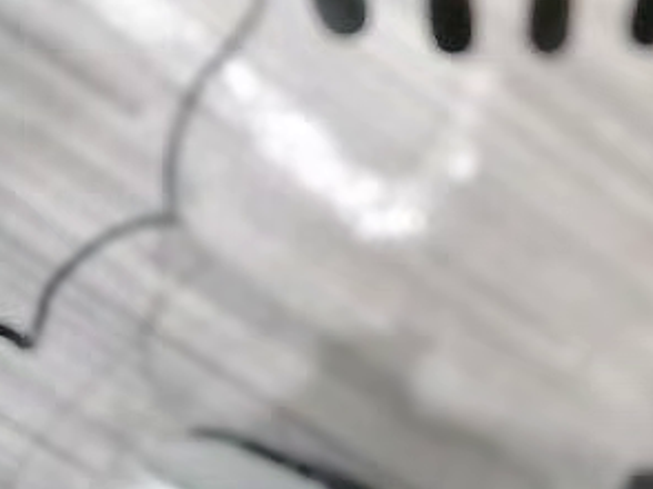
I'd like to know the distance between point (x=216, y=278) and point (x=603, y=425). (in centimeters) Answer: 35 centimeters
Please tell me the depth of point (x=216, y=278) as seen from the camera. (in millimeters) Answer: 558 millimeters
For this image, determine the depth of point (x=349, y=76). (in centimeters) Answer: 64 centimeters
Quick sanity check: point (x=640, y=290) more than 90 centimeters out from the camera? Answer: no
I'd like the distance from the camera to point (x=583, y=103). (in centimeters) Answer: 69 centimeters
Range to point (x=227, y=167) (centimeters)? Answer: 59 centimeters
